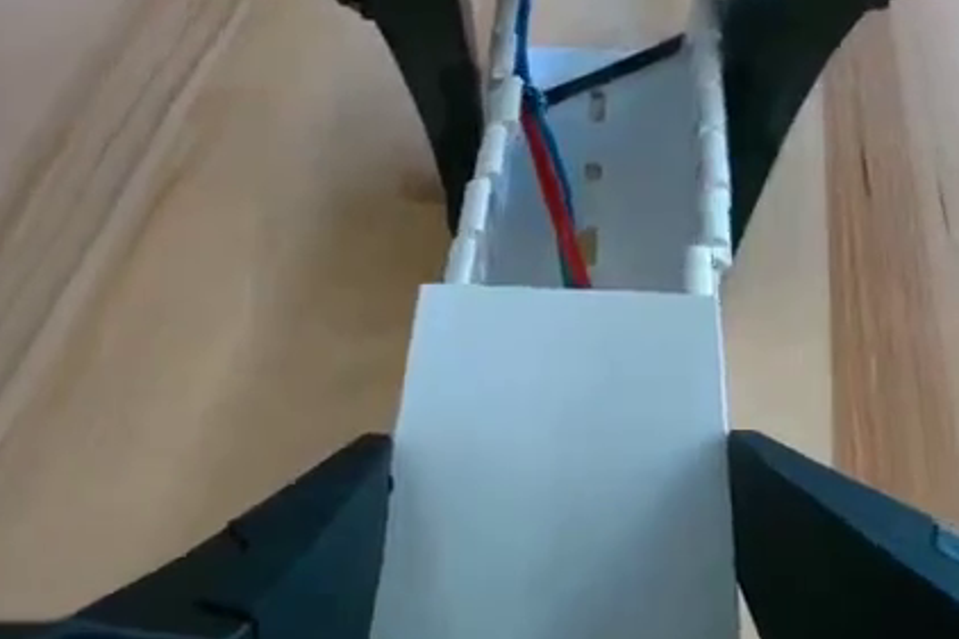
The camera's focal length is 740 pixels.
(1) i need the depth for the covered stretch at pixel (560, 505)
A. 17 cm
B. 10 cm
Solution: B
